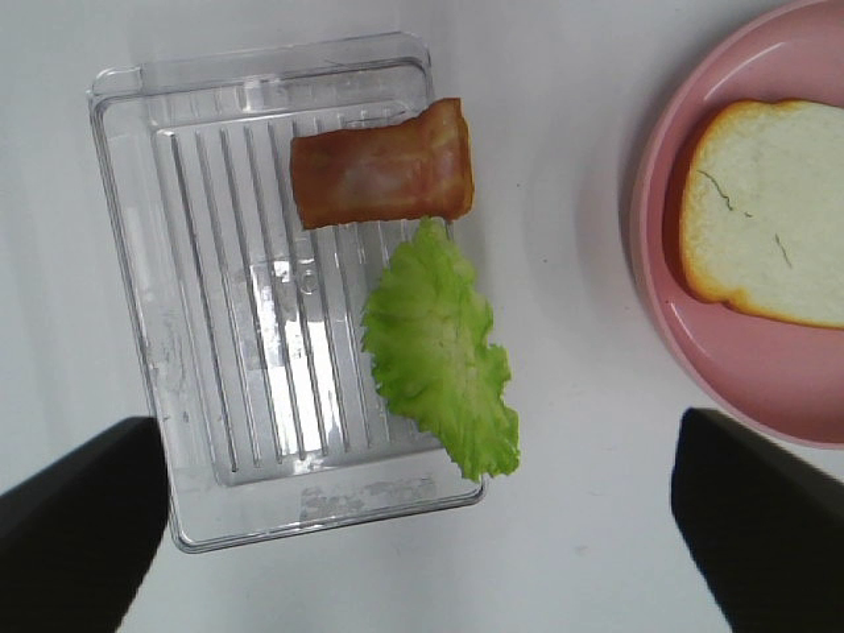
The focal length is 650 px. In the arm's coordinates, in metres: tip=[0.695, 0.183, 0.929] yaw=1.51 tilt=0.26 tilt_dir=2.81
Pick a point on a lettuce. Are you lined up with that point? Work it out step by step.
Lettuce: pixel (435, 348)
Where the gripper would land: (383, 308)
Offset right in the picture: about 0.024 m
Offset up in the picture: about -0.017 m
Picture right, in the arm's axes = (cos(yaw), sin(yaw)) = (cos(1.51), sin(1.51)) = (0.061, 0.998)
Picture up, in the arm's axes = (-sin(yaw), cos(yaw)) = (-0.998, 0.061)
Move = offset right * picture right + offset up * picture up = 0.024 * (0.061, 0.998) + (-0.017) * (-0.998, 0.061) = (0.018, 0.023) m
New position = tip + move = (0.695, 0.183) + (0.018, 0.023) = (0.713, 0.206) m
Distance to move = sqrt(0.018^2 + 0.023^2) = 0.029 m
Lined up (within 0.02 m)? 0.029 >= 0.02, so no
